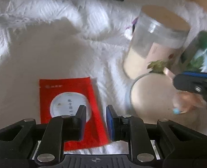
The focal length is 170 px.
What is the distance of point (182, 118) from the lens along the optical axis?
0.175 metres

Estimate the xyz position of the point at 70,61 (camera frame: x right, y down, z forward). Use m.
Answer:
(-0.050, -0.033, 0.252)

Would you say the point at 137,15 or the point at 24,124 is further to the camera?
the point at 137,15

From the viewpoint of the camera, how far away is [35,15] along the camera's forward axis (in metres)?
0.293

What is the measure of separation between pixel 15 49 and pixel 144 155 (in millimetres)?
196

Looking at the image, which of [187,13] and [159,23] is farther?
[187,13]

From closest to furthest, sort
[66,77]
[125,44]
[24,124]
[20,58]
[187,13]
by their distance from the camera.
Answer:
[24,124]
[20,58]
[66,77]
[125,44]
[187,13]

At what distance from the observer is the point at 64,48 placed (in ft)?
0.872

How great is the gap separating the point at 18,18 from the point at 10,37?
2.77 inches

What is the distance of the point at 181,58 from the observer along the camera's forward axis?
28.6 cm

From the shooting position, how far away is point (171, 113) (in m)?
0.177

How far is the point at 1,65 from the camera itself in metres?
0.171

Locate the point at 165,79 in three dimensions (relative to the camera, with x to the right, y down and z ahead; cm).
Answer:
(8.1, -0.5, 21.0)

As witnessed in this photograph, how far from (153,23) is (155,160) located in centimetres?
16.8

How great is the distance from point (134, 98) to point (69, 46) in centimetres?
14.5

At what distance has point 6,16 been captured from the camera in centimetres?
23.7

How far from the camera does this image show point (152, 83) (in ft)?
0.669
